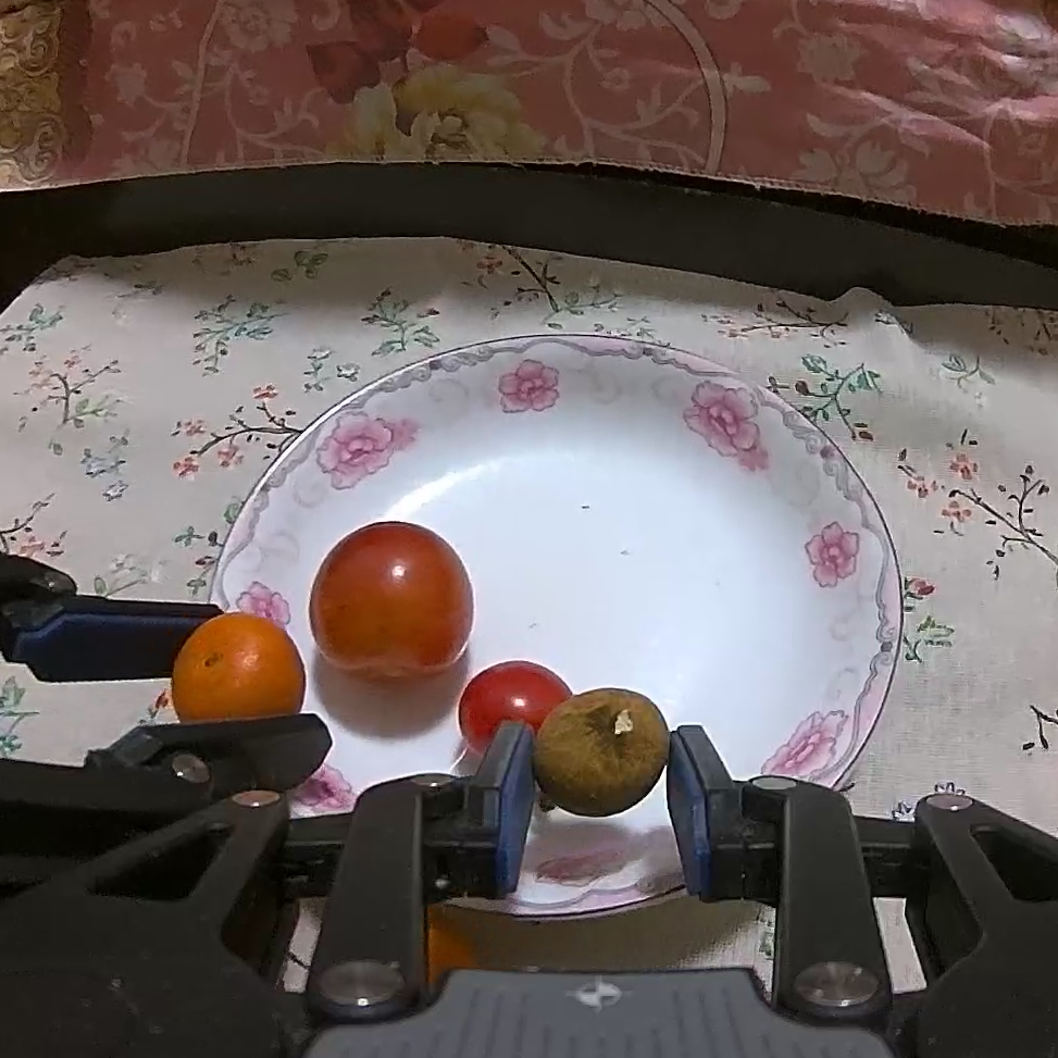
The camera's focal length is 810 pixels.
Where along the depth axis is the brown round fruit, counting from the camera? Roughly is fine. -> 13 cm.
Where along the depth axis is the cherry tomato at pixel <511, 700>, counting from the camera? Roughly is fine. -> 19 cm.
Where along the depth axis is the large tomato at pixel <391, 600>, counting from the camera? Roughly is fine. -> 19 cm.
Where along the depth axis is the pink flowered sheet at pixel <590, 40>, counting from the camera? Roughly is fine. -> 27 cm.
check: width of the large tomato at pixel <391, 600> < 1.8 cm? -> No.
